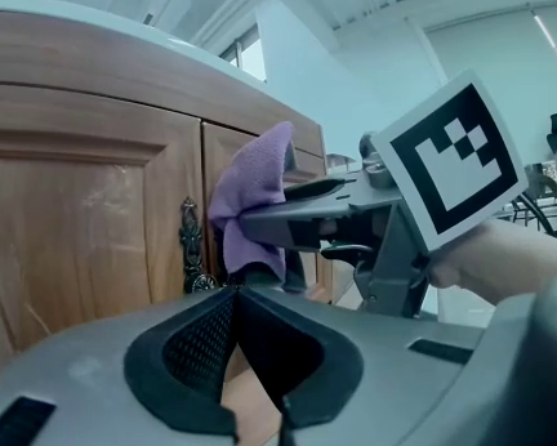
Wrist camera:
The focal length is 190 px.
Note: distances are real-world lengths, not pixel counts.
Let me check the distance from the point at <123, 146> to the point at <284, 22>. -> Looks like 4.023 m.
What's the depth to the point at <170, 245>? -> Around 0.140 m.
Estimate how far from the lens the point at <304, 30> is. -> It's roughly 2.207 m from the lens.
